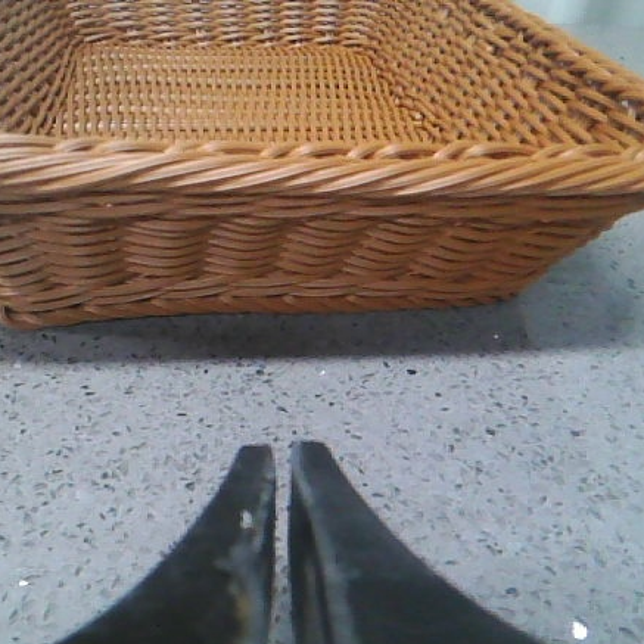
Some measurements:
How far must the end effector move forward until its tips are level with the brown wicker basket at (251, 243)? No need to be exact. 0.09 metres
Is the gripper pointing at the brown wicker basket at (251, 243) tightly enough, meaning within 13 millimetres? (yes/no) No
